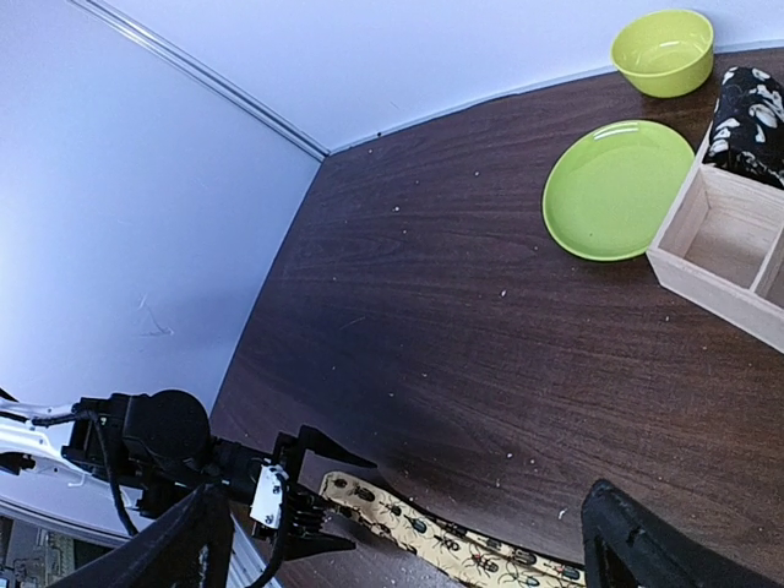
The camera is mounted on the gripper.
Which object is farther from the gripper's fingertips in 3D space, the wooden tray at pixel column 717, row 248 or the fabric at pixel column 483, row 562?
wooden tray

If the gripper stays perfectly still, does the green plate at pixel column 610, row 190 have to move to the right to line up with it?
Nope.

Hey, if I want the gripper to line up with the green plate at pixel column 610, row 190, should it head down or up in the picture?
up

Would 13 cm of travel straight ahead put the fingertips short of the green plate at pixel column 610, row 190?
Yep.

